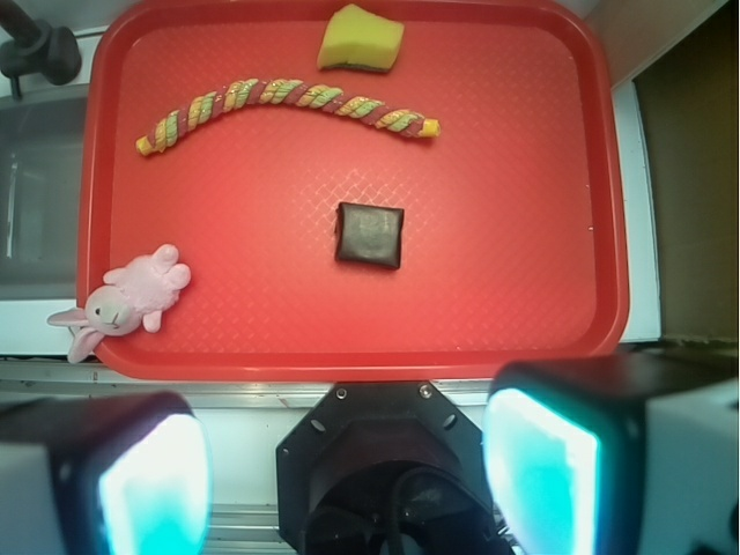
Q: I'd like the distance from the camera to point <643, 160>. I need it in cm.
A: approximately 29.8 centimetres
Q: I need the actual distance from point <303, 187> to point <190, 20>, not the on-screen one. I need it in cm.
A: approximately 17.0 centimetres
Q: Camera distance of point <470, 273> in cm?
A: approximately 28.5 centimetres
